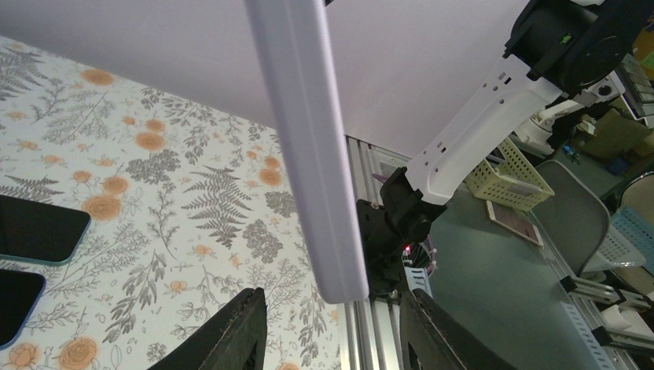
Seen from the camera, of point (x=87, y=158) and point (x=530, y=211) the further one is point (x=530, y=211).
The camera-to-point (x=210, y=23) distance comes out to 614 millimetres.
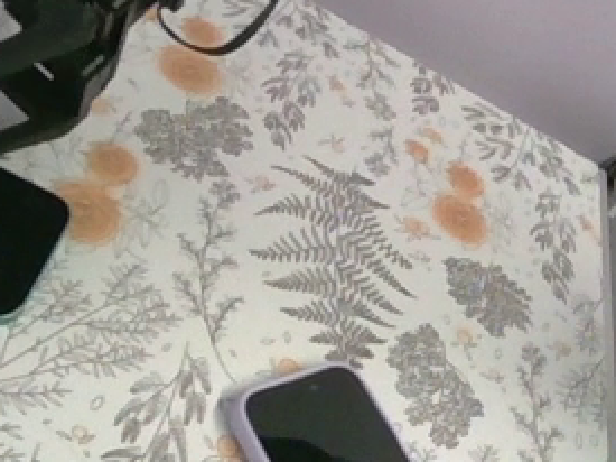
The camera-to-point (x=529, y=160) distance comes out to 708 millimetres.
